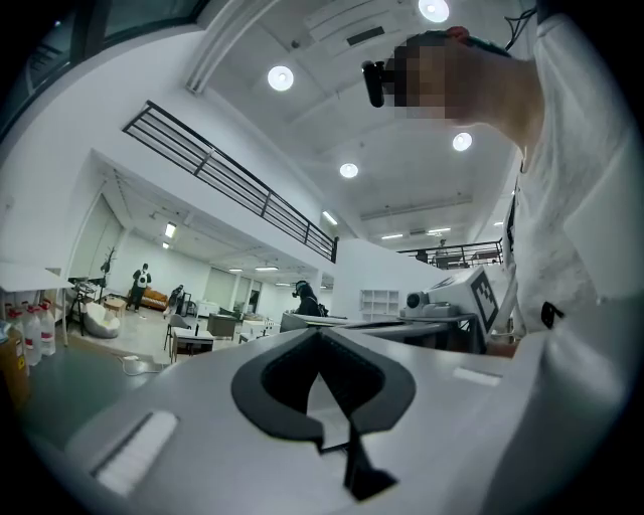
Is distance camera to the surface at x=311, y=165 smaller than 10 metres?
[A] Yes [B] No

A

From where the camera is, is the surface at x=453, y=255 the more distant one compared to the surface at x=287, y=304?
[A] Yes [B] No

B

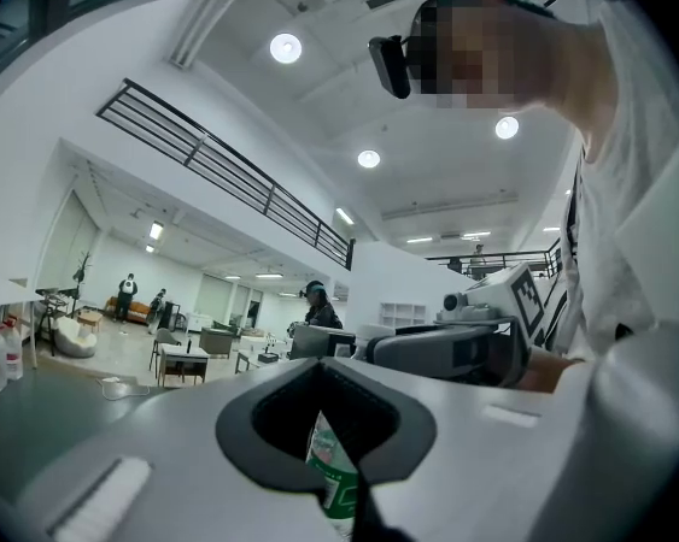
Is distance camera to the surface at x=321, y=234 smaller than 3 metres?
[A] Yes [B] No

B

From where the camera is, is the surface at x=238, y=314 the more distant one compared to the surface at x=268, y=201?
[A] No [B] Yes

B

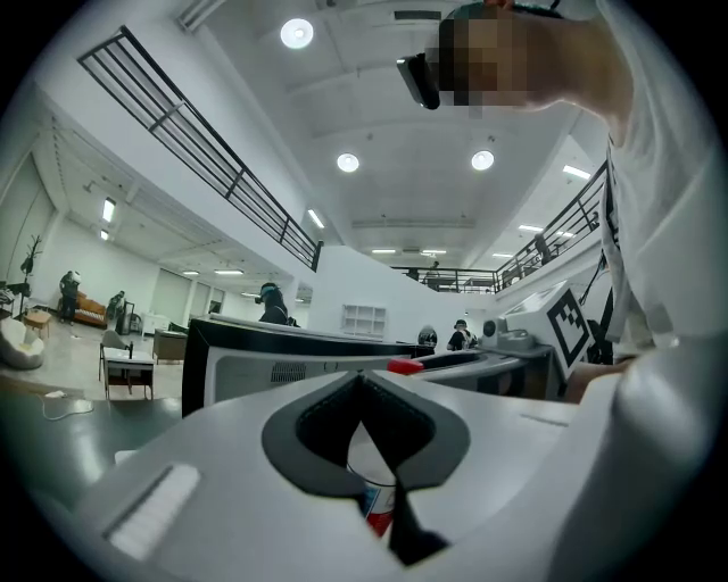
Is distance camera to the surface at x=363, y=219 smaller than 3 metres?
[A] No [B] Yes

A

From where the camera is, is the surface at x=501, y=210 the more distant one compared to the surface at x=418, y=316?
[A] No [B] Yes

B

